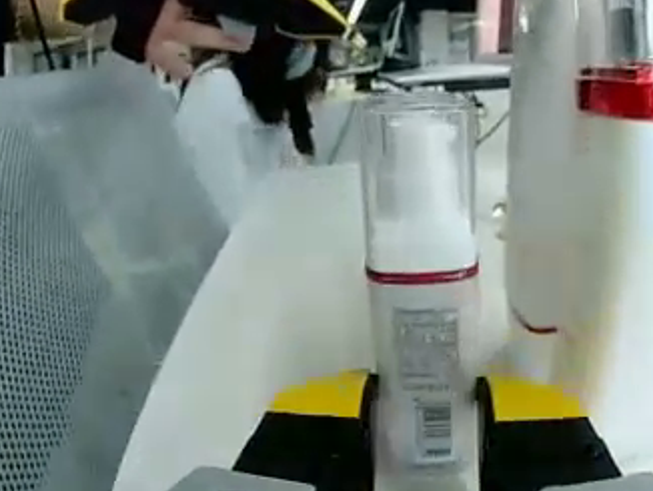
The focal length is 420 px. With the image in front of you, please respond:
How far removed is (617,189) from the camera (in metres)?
0.075

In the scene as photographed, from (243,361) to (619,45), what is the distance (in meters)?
0.205

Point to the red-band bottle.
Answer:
(643, 201)

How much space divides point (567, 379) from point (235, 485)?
0.096m

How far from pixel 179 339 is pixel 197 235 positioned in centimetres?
14.8

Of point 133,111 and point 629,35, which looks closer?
point 629,35

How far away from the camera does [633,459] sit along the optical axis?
0.108 metres

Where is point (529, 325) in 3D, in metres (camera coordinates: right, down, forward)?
(0.067, 0.029, 0.130)

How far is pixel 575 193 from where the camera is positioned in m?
0.094

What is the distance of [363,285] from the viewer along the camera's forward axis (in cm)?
27.0

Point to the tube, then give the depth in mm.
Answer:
(543, 81), 104 mm

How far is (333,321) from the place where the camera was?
236mm

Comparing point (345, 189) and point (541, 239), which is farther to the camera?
point (345, 189)

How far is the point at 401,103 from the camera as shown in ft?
0.288

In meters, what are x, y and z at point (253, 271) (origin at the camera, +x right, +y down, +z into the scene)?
(-0.054, 0.020, 0.310)

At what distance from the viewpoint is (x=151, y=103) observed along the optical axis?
34.9 cm

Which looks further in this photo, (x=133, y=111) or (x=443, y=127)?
(x=133, y=111)

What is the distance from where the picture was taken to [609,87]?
0.072 metres

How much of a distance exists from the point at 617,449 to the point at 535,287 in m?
0.062
